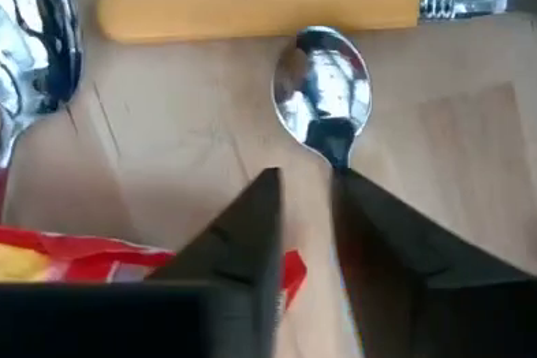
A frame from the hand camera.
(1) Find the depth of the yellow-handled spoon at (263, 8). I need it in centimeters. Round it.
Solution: Approx. 13cm
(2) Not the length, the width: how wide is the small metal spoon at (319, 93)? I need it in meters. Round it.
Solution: Approx. 0.03m
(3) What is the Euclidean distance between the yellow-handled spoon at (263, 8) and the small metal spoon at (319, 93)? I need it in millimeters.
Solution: Approx. 31mm
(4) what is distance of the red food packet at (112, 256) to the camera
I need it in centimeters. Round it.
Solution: Approx. 14cm
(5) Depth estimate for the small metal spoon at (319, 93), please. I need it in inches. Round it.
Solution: Approx. 5in
